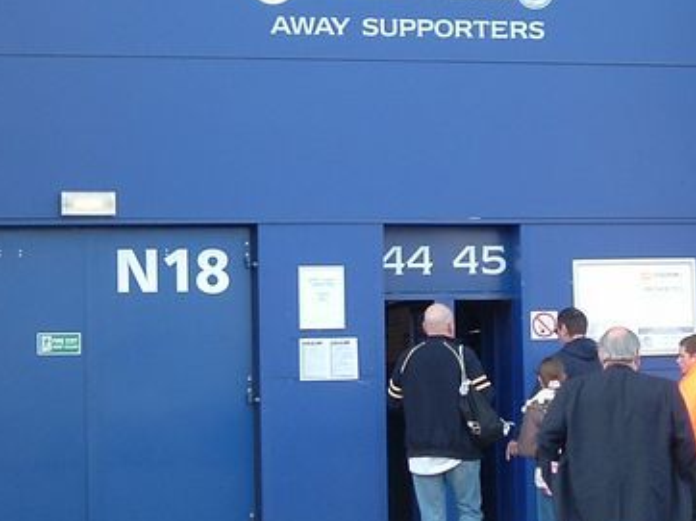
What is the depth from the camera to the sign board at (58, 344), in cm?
1214.8
